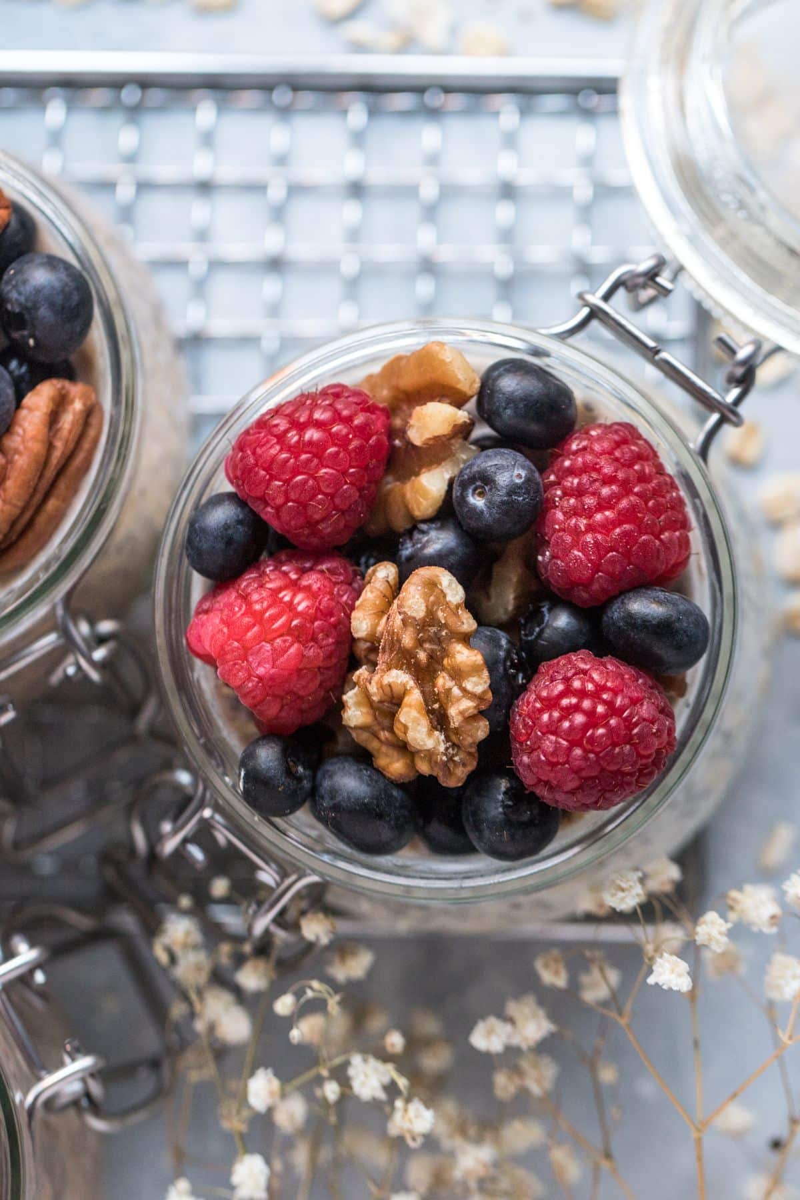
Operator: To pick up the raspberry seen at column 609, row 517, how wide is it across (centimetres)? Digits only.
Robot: 2.0
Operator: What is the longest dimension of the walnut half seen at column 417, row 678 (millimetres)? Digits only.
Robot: 29
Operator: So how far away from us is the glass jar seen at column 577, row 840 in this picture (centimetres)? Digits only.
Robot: 26.5
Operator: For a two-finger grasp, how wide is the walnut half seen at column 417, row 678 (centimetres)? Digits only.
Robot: 1.9
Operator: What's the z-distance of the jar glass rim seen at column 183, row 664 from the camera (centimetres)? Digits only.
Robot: 27.4
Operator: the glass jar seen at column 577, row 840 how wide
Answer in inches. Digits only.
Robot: 3.6
